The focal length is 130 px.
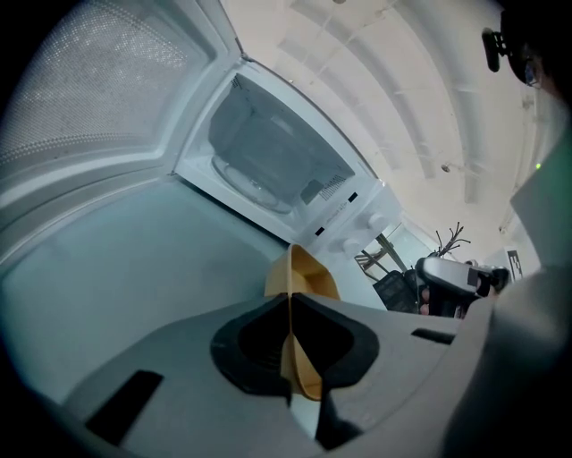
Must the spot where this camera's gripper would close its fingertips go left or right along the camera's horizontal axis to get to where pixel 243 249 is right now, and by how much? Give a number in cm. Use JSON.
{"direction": "left", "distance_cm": 8.4}

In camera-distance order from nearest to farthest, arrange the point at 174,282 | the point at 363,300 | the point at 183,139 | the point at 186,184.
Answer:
the point at 174,282 < the point at 183,139 < the point at 186,184 < the point at 363,300

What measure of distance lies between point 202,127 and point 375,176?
0.344 meters

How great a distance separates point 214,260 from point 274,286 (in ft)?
0.323

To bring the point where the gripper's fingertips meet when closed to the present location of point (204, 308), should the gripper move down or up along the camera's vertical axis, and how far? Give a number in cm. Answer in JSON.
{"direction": "down", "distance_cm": 3.4}

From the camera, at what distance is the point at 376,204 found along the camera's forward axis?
239 mm

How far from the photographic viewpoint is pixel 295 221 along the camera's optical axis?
13.09 inches

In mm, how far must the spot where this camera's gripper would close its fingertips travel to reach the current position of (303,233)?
196

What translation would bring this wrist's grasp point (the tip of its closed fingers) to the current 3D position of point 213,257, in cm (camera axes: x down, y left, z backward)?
(-1.1, 11.3, -6.5)

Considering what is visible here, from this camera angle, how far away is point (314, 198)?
342 millimetres

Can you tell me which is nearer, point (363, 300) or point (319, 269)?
point (319, 269)

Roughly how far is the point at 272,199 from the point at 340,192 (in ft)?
0.584

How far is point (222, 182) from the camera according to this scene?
23.6cm

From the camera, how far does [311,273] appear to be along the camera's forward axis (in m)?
0.203

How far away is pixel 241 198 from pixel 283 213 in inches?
4.56

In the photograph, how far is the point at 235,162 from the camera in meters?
0.389

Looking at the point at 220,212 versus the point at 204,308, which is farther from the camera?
the point at 220,212

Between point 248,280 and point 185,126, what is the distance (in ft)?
0.835

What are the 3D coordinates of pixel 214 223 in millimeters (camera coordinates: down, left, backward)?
(-8, 129, -221)

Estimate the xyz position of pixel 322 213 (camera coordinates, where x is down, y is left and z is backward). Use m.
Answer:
(-0.030, -0.073, -0.279)

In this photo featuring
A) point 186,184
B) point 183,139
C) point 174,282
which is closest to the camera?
point 174,282

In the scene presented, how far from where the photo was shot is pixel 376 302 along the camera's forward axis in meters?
0.486

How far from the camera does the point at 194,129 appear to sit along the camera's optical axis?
168mm

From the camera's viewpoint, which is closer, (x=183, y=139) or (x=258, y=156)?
(x=183, y=139)

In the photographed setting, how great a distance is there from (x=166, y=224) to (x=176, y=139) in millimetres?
131

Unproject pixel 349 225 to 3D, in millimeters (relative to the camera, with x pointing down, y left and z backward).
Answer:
(-3, -127, -260)

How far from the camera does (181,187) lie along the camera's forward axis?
220 mm
